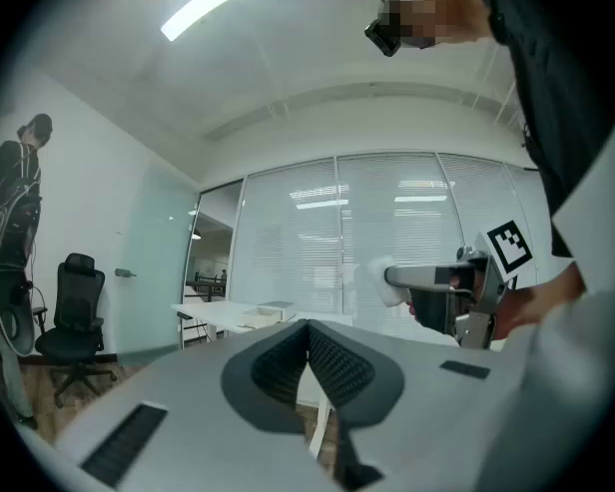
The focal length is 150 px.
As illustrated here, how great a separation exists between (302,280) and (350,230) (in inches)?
22.30

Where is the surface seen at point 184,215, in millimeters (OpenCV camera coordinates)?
(-1567, -393, 1575)

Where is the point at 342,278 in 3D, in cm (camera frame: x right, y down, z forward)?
(26.9, 25.0, 111.5)

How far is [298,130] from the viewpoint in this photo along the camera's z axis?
60.22 inches

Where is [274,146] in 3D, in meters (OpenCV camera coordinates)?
(-0.391, -1.185, 1.567)

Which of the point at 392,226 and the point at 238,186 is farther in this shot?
the point at 238,186

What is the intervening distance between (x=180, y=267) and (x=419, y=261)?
246.9 cm

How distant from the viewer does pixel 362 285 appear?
1.06 metres

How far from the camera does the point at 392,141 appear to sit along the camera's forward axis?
47.17 inches

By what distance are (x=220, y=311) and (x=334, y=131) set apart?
77.74 inches

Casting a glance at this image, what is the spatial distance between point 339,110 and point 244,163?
4.454 feet

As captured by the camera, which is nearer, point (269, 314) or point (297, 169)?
point (269, 314)

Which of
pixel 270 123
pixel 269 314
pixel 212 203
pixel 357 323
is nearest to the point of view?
pixel 269 314

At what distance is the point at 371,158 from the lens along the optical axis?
1249 millimetres

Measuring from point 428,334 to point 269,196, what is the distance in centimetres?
184.0

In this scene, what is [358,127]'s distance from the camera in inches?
52.28

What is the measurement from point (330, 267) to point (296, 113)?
80.14 inches

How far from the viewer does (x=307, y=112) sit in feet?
5.16

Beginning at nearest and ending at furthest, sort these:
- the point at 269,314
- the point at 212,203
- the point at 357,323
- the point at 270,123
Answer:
1. the point at 269,314
2. the point at 357,323
3. the point at 270,123
4. the point at 212,203

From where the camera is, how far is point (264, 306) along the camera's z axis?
858 mm

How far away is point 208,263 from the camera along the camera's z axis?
10.740 ft

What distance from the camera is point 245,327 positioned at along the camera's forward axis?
649mm

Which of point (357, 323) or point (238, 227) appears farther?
point (238, 227)
